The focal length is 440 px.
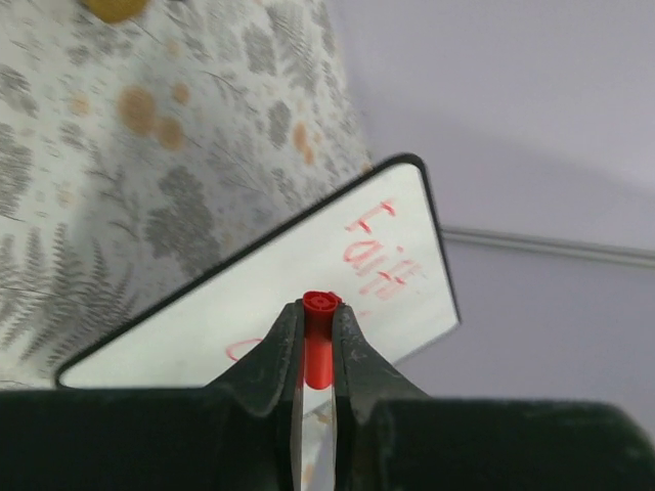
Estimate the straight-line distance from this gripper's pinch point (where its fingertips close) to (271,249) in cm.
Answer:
14.2

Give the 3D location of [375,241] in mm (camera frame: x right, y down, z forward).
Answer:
(36, -3, 338)

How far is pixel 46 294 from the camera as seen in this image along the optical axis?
307 millimetres

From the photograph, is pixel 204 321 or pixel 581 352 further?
pixel 581 352

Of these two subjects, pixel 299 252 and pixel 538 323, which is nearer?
pixel 299 252

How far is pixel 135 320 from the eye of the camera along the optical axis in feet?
0.94

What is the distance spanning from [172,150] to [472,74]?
19.09 inches

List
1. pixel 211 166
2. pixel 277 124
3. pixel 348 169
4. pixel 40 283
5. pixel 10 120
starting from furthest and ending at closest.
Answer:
pixel 348 169
pixel 277 124
pixel 211 166
pixel 40 283
pixel 10 120

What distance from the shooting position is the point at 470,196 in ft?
3.05

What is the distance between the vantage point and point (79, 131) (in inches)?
12.29

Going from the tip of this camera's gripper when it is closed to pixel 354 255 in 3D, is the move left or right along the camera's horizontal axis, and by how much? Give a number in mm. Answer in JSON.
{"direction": "right", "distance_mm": 25}

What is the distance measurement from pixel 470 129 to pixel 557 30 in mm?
215

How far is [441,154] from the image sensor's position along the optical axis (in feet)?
2.78

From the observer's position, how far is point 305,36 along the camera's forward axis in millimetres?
591

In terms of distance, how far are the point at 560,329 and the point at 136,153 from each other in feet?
2.85

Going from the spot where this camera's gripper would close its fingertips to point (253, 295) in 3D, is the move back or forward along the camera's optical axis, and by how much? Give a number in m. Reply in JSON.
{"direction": "forward", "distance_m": 0.171}

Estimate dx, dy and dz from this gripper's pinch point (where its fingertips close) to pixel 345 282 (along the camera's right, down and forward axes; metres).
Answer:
(0.019, 0.011, 0.221)

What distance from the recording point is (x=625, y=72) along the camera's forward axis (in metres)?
0.59

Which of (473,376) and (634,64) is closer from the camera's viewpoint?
(634,64)

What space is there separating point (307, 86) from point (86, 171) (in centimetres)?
36.9

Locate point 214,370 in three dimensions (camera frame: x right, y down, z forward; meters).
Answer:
(-0.101, 0.112, 0.391)

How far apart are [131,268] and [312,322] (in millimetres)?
298

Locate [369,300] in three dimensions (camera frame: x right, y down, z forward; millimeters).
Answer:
(40, 52, 420)

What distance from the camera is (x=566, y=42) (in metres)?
0.58

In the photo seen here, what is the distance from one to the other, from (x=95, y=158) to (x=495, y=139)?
654 mm

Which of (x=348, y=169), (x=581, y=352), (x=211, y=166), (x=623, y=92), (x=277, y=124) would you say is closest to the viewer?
(x=211, y=166)

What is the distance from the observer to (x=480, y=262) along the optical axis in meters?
1.02
